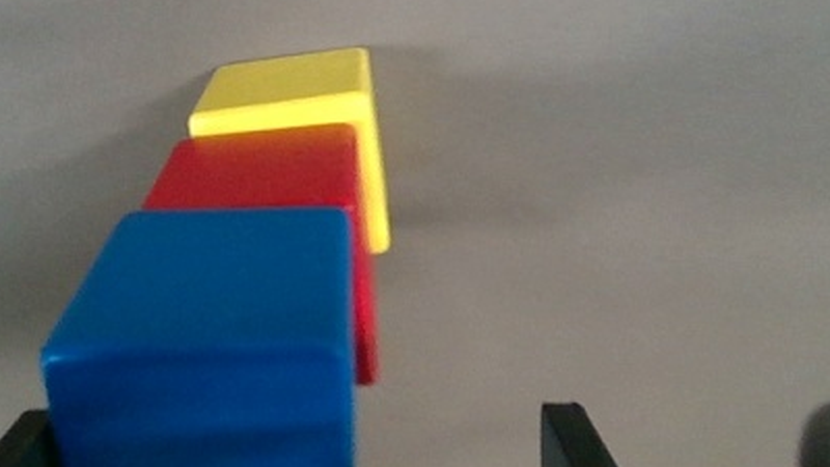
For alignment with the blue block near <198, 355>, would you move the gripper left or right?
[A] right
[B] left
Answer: B
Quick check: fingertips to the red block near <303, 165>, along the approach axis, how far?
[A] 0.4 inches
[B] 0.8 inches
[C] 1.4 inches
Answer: C
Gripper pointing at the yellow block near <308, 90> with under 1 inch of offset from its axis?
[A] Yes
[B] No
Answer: B
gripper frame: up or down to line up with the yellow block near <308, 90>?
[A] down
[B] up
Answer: B
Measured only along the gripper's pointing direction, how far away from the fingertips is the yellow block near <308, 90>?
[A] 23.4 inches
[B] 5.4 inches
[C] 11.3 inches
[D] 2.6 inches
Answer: D
